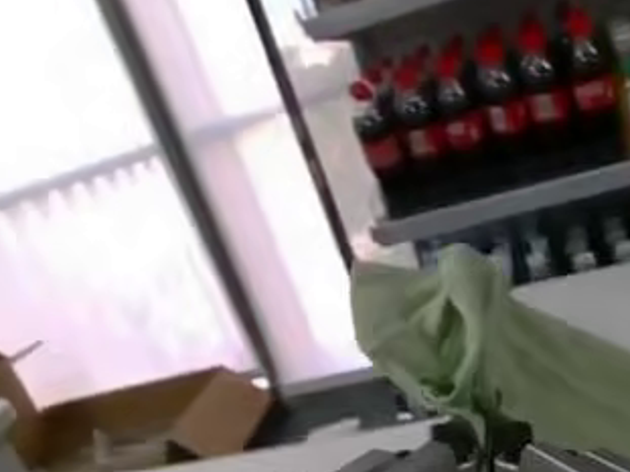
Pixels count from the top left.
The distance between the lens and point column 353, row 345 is 2081 millimeters.
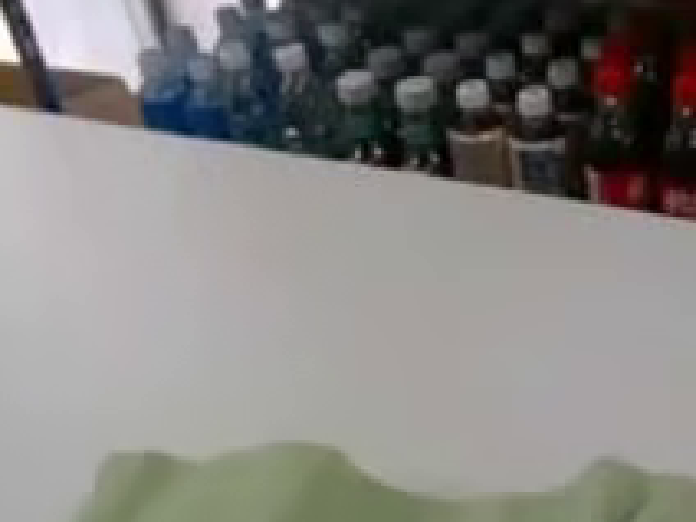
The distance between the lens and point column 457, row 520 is 246 millimeters.
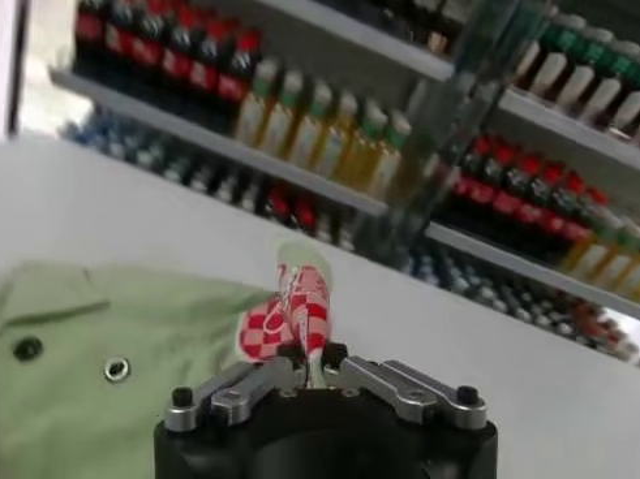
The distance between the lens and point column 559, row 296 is 1469 millimeters.
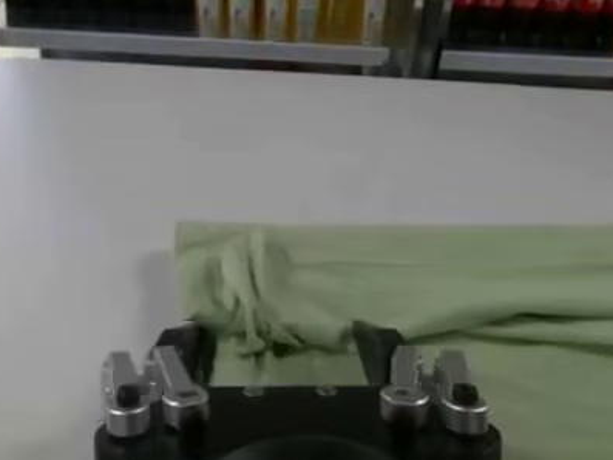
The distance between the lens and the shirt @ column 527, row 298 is 269 millimeters.
